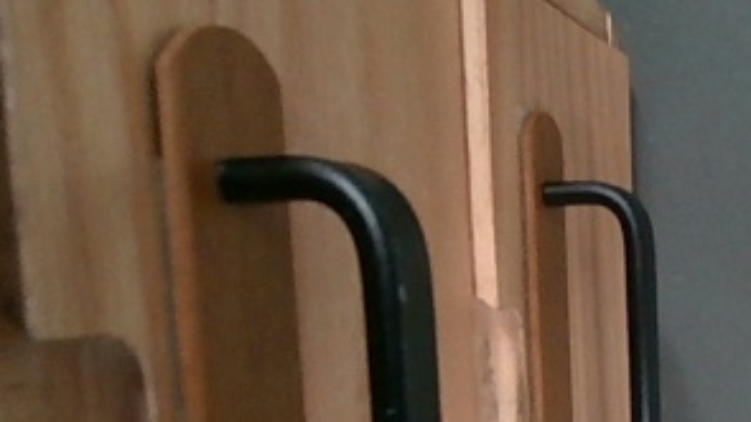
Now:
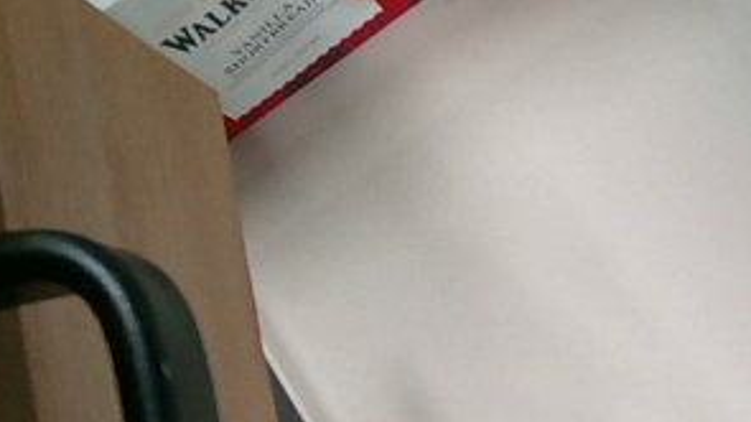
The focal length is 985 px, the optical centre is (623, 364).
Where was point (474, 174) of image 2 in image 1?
out of view
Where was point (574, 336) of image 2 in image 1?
out of view
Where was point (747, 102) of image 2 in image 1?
out of view
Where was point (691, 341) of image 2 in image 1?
out of view
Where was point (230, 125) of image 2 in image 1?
out of view
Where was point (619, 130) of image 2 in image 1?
out of view
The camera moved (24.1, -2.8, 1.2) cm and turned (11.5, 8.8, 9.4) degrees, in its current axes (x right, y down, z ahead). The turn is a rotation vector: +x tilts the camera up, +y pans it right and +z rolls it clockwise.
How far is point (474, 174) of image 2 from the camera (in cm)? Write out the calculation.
Same point in image 1: out of view, so can't triangulate
Estimated depth: about 38.5 cm
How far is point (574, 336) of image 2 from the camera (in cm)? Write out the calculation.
Same point in image 1: out of view, so can't triangulate
Estimated depth: about 37.9 cm
